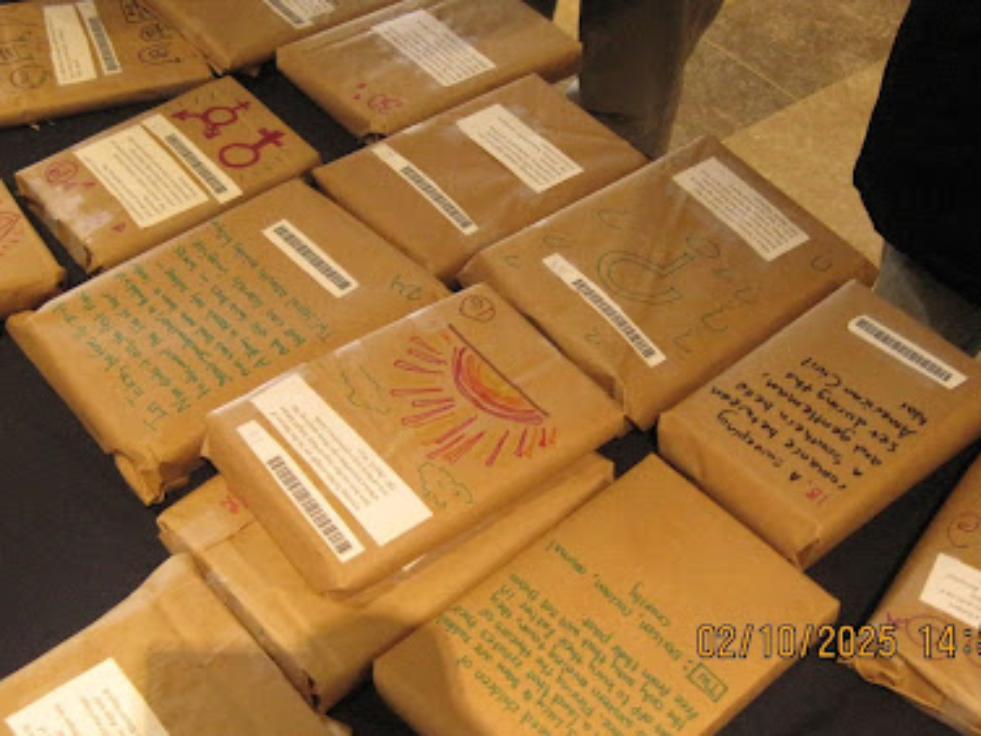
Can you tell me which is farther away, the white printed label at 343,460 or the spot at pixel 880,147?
The spot at pixel 880,147.

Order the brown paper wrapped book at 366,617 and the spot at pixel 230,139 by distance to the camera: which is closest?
The brown paper wrapped book at 366,617.

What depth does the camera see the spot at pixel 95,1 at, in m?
~1.101 m.

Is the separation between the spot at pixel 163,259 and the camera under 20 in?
No.

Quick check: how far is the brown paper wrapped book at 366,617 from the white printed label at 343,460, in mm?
~80 mm.

